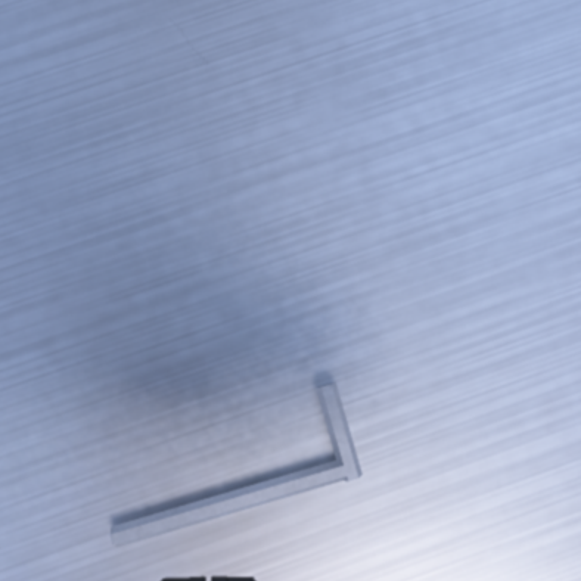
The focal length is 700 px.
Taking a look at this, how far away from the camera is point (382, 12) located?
5.67 inches

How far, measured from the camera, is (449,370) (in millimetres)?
139

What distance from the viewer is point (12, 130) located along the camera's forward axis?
0.140 meters

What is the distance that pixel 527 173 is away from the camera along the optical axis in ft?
0.467

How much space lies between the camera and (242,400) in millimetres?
138

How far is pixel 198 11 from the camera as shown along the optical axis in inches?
5.63

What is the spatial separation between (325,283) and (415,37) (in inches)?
2.11

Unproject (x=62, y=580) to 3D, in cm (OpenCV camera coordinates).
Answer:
(-4.4, 5.6, 13.5)

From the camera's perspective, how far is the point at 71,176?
0.140 m

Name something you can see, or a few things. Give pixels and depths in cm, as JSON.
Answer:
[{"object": "hex key", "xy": [261, 490], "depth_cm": 13.4}]

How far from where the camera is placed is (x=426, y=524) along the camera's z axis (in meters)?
0.137

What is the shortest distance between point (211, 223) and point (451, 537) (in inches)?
3.07

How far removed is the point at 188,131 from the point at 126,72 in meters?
0.017

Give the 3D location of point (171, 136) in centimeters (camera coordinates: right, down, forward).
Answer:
(-2.4, -3.1, 14.1)
